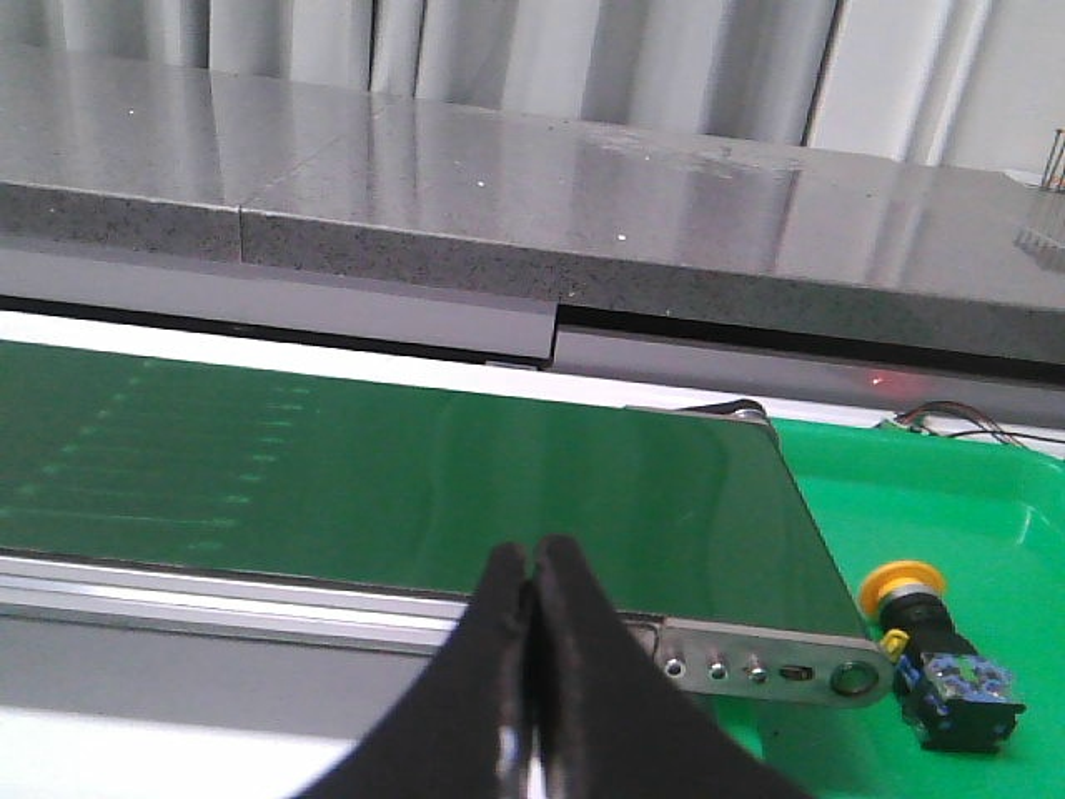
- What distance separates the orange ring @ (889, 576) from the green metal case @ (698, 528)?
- 11cm
